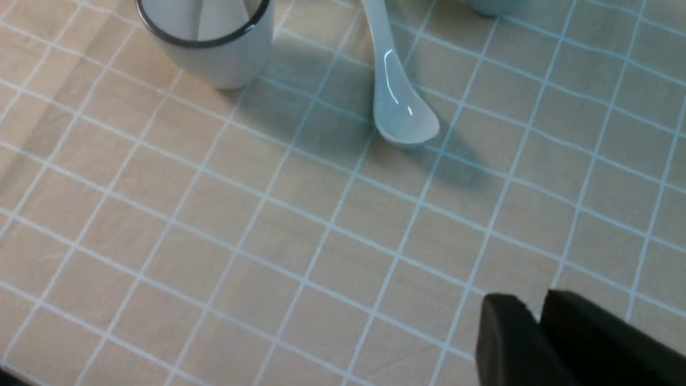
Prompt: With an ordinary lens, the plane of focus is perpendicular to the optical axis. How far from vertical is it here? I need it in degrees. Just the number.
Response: 73

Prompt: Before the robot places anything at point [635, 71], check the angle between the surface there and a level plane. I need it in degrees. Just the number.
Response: 0

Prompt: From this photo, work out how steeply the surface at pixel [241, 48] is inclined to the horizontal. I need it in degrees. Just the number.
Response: 82

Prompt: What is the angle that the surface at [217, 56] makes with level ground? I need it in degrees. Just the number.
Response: 83

